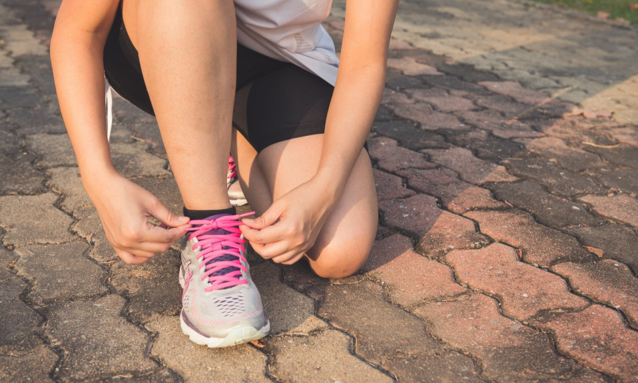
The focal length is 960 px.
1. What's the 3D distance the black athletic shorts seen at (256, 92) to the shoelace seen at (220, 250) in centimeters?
28.7 cm
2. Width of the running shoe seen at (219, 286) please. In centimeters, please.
8.6 cm
